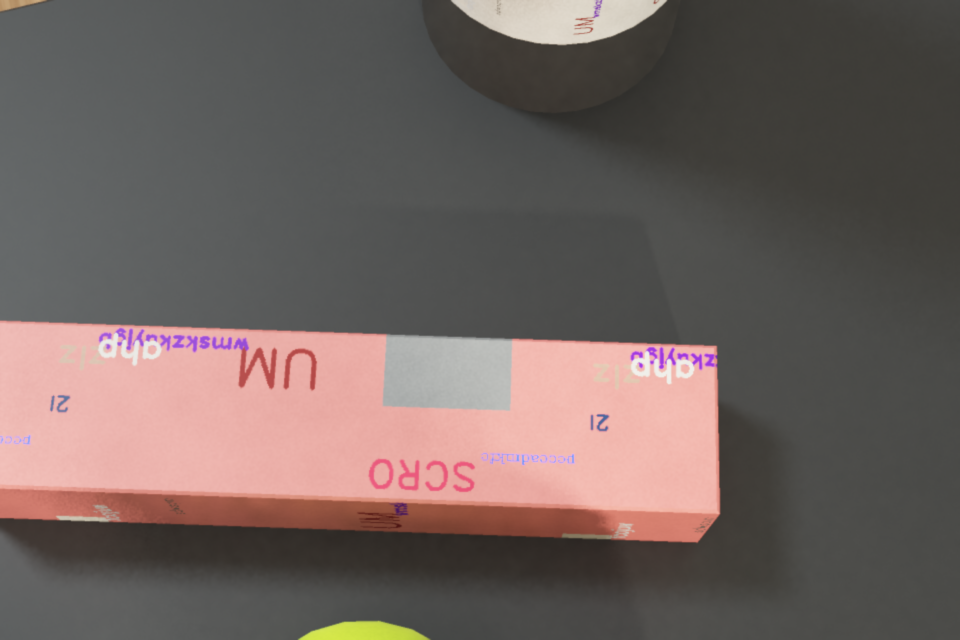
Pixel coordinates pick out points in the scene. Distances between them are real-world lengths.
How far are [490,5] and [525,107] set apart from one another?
51mm

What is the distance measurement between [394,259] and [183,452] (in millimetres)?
89

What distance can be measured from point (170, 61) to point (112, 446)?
0.131 meters

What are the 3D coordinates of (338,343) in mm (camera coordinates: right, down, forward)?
(-35, 6, 376)

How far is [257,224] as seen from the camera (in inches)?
16.81

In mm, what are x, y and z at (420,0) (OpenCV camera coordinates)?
(-18, -95, 451)

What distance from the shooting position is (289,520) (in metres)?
0.389

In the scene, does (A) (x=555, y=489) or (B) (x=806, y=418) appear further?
(B) (x=806, y=418)

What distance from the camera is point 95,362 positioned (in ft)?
1.225

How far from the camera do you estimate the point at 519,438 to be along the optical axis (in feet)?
1.208

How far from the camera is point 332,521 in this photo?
38.8cm

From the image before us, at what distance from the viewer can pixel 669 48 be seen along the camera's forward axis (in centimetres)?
44.7

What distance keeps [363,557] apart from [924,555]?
147 mm

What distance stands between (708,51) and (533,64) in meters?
0.063

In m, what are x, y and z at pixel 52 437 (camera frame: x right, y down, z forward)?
(-0.103, 0.028, 0.367)

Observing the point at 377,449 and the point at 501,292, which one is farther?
the point at 501,292

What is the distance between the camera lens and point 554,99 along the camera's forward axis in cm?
43.1

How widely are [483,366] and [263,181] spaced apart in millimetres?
99

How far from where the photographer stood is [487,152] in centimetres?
43.5

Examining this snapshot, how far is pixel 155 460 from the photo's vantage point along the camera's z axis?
1.199ft

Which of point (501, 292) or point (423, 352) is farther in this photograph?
point (501, 292)
